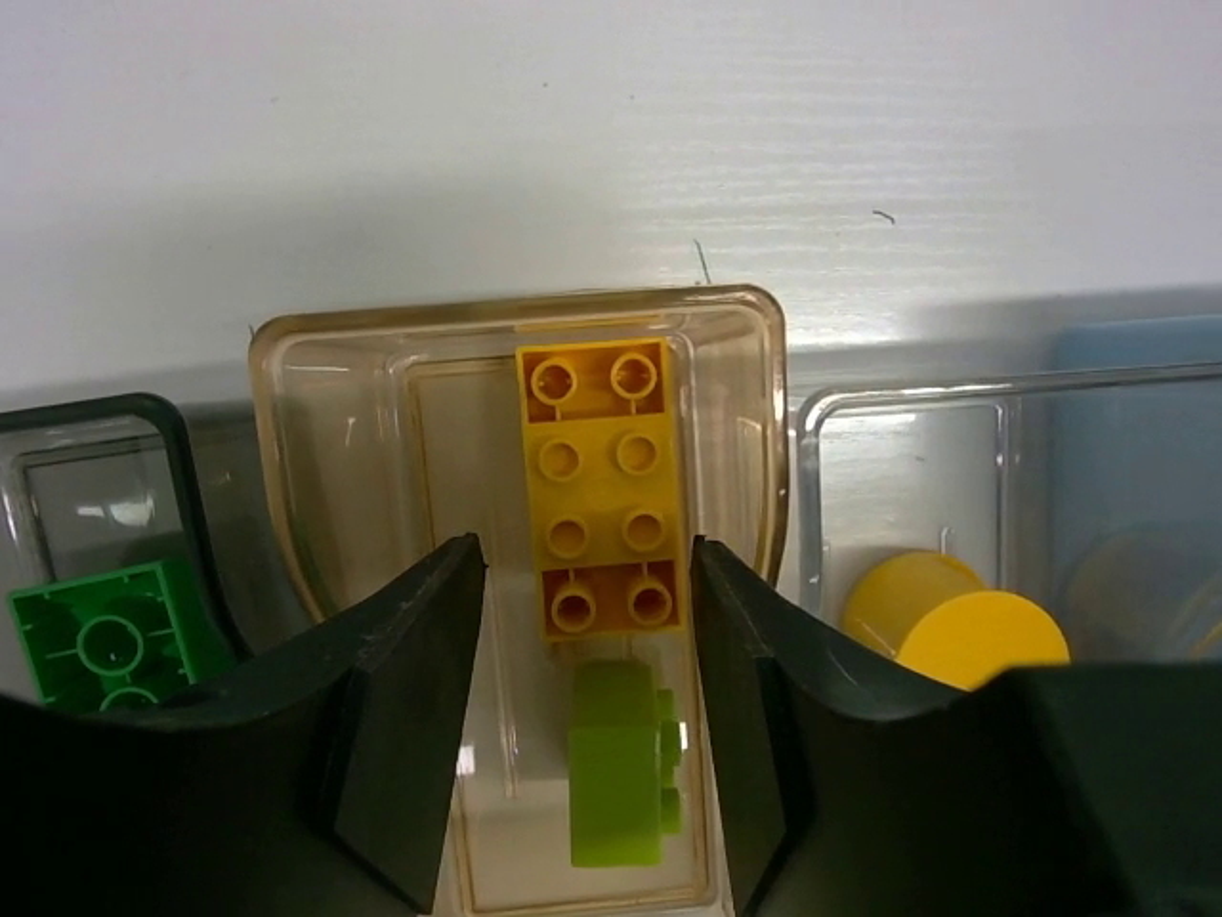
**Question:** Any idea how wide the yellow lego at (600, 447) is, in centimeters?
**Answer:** around 3.1 centimeters

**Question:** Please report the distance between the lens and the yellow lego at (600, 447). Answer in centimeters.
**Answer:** around 15.3 centimeters

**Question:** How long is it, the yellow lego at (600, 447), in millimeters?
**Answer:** around 61 millimeters

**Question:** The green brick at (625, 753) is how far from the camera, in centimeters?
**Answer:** around 15.4 centimeters

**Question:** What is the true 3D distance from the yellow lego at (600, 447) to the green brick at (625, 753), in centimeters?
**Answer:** around 6.3 centimeters

